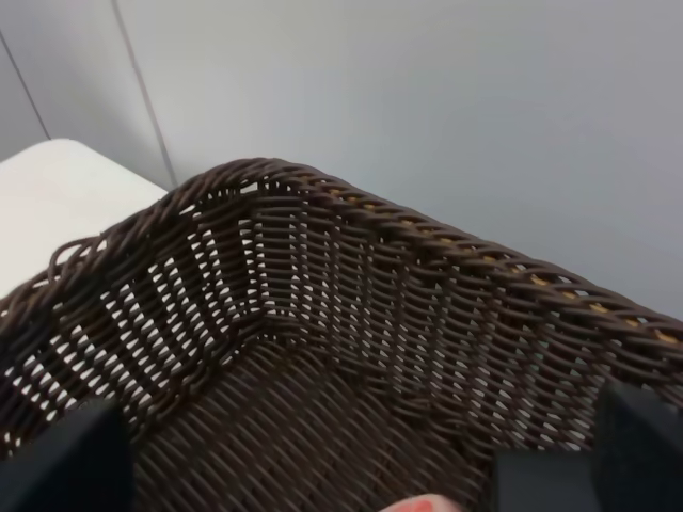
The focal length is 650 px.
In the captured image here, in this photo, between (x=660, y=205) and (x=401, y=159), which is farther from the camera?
(x=401, y=159)

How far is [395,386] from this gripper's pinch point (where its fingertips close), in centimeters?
23.1

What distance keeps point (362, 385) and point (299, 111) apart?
0.18m

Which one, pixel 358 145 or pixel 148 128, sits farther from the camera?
pixel 148 128

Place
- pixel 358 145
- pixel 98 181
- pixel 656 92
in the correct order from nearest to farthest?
pixel 656 92
pixel 358 145
pixel 98 181

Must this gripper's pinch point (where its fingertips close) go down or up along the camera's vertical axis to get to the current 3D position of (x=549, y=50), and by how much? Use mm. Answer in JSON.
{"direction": "up", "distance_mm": 120}

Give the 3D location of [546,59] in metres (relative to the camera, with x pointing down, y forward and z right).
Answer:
(-0.087, 0.286, 0.088)

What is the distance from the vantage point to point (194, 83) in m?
0.47

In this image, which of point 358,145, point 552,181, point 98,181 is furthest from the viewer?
point 98,181

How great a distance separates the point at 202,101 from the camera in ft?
1.56

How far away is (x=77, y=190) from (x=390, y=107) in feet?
0.94

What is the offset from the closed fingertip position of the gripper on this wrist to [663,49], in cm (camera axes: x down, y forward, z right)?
(-11.0, 13.2, 12.0)

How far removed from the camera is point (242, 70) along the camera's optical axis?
42.7cm

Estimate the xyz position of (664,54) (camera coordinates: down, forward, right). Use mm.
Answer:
(-79, 253, 123)

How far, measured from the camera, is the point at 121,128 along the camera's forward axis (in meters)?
0.59

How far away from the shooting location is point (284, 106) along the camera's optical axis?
42.0 cm

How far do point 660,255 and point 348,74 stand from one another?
18.8cm

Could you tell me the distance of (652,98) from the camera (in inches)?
10.52

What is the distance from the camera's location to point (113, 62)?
1.720 feet

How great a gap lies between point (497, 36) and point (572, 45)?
0.114ft

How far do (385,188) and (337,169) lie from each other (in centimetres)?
3.9

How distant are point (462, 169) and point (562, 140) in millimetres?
62

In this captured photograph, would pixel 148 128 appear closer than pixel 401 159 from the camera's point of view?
No

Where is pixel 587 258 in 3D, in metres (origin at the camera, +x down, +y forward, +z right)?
(0.000, 0.333, 0.124)

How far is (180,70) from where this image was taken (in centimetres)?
47.0

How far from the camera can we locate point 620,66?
0.27 m

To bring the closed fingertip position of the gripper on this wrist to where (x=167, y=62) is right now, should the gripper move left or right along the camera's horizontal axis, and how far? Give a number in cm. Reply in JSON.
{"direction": "left", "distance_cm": 13.2}
